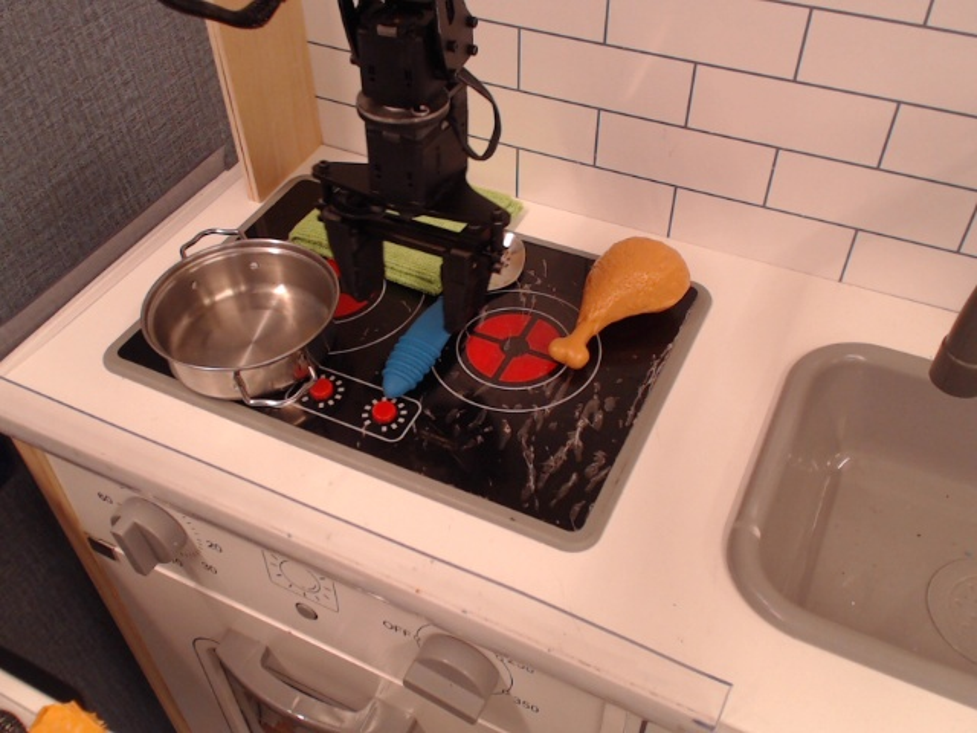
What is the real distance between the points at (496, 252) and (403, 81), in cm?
8.6
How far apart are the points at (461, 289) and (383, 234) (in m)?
0.049
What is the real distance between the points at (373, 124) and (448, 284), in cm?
8.1
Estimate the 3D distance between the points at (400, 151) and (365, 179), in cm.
3.9
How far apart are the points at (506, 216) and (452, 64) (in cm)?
6.9
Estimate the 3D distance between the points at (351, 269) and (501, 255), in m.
0.081
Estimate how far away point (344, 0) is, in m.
0.370
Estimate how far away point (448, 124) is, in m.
0.415
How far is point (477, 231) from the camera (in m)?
0.424
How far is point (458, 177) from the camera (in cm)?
43.9
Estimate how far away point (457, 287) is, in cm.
43.0
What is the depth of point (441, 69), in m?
0.387
